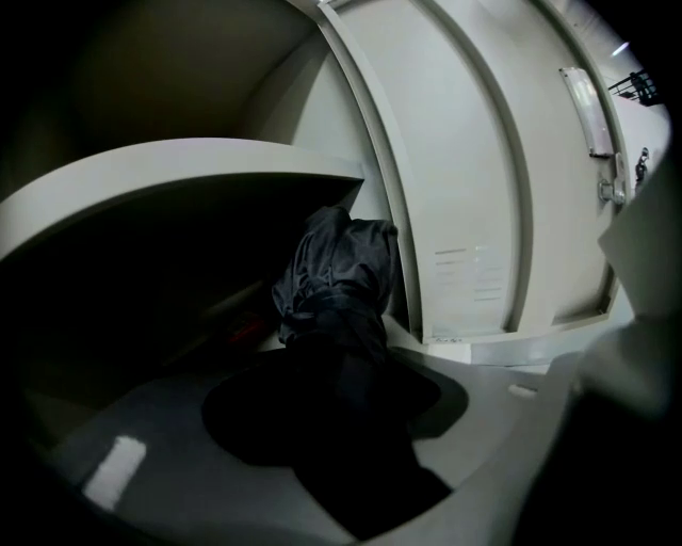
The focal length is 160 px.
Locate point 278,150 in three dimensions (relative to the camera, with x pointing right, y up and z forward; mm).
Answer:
(-41, 82, 91)

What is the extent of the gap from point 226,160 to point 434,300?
0.20m

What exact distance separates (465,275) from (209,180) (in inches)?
8.23

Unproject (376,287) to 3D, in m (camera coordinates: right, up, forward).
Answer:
(0.025, -0.011, 0.104)

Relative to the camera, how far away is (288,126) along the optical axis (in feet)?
0.60

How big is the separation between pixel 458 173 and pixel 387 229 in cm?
7.9

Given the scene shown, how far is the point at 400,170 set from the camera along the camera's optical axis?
0.11 meters

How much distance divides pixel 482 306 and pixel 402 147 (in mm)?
168

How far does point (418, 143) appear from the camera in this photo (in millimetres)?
105

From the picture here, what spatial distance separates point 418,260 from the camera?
147 mm

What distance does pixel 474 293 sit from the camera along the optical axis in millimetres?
130

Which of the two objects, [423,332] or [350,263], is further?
[423,332]

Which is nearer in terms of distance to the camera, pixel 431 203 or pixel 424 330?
pixel 431 203

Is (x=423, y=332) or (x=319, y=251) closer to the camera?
(x=319, y=251)

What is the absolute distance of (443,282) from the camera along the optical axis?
142mm

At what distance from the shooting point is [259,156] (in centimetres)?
8.2

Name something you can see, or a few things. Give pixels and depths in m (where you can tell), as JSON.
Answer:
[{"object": "folded dark umbrella", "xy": [339, 280], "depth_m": 0.099}, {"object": "shelf", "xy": [180, 176]}]

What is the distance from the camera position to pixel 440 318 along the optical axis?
0.16 metres
